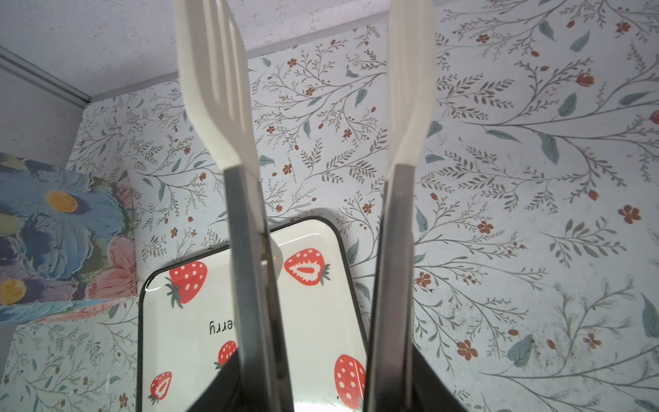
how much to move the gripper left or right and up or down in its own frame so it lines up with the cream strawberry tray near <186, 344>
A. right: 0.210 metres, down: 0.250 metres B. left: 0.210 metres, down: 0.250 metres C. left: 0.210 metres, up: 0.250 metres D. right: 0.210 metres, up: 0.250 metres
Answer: B
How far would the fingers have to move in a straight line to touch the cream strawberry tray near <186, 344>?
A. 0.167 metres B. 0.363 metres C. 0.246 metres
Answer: B
